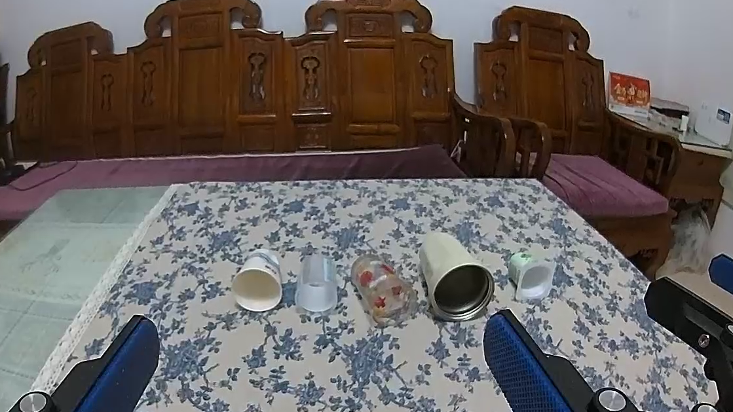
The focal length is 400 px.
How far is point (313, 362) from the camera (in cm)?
46.8
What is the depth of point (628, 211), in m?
1.078
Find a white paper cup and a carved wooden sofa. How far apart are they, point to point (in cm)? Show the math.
White paper cup: pixel (259, 280), depth ≈ 54.9 cm
Carved wooden sofa: pixel (270, 99), depth ≈ 160.4 cm
Gap across the image ≈ 54.6 cm
Depth gap = 160.4 - 54.9 = 105.5 cm
Straight-line distance = sqrt(gap across the image^2 + depth gap^2) = sqrt(54.6^2 + 105.5^2) = 118.8 cm
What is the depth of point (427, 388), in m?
0.423
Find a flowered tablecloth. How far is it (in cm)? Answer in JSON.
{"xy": [323, 400], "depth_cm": 41.4}
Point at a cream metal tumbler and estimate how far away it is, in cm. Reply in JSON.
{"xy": [455, 287], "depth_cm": 52.9}
